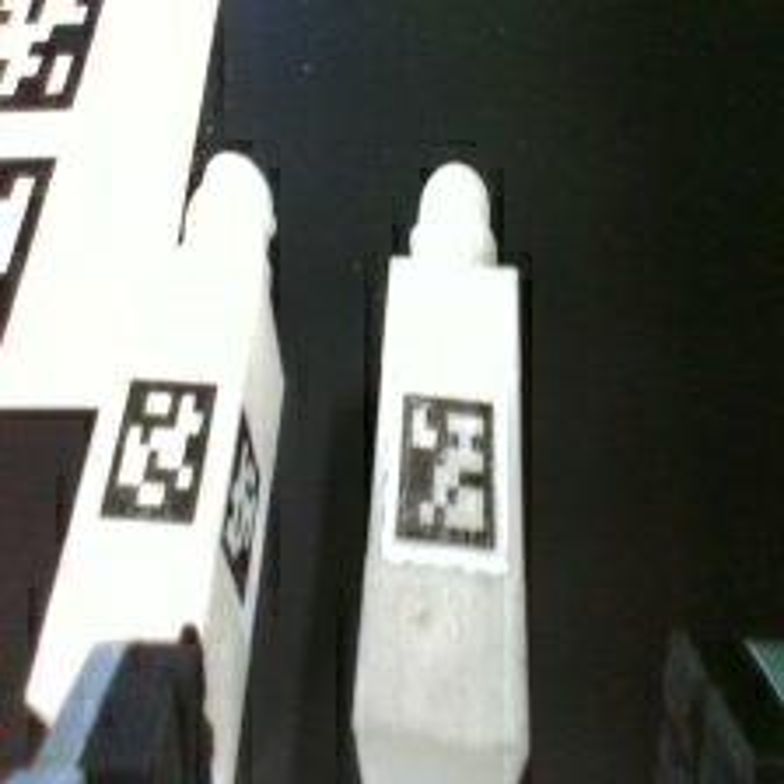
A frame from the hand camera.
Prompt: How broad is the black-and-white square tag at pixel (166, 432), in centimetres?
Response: About 1.8 centimetres.

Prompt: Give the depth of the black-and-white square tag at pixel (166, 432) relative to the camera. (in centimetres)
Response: That's 11.6 centimetres.

